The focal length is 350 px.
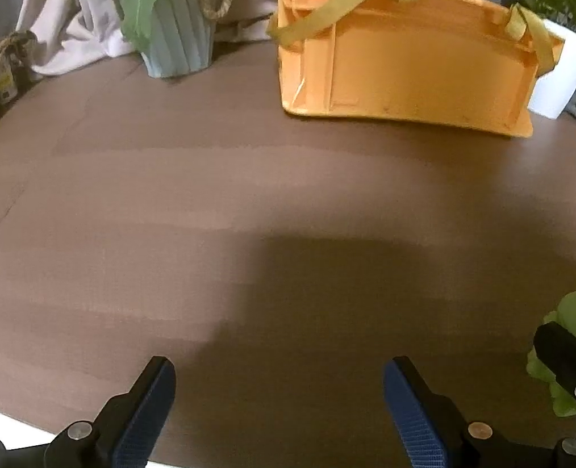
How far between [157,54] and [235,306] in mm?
379

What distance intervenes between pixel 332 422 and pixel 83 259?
18.5cm

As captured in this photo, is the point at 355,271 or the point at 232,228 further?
the point at 232,228

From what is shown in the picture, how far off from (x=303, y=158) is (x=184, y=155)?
101mm

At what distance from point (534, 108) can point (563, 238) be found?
313 millimetres

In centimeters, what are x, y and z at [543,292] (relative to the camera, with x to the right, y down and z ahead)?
(17.8, 3.5, 19.2)

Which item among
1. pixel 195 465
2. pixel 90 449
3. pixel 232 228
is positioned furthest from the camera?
pixel 232 228

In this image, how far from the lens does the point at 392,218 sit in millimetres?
233

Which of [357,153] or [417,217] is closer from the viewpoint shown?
[417,217]

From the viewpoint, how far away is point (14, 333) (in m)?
0.165

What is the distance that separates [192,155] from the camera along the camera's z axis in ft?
0.935

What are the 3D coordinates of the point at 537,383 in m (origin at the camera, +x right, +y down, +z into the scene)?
(0.145, 0.081, 0.148)

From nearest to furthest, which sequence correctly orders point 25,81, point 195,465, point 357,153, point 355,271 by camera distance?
1. point 195,465
2. point 355,271
3. point 357,153
4. point 25,81

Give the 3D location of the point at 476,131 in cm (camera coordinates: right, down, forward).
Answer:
(20.9, -11.8, 33.6)

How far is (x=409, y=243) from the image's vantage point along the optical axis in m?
0.218

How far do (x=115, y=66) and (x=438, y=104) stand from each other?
504mm

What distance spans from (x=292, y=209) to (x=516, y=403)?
0.186m

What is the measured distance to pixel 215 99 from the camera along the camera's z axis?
0.365 meters

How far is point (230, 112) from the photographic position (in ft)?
1.115

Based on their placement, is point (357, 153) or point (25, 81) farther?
point (25, 81)

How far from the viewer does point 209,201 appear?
24.4 cm

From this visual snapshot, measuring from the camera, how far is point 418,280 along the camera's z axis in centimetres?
19.8

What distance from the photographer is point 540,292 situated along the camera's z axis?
192 mm
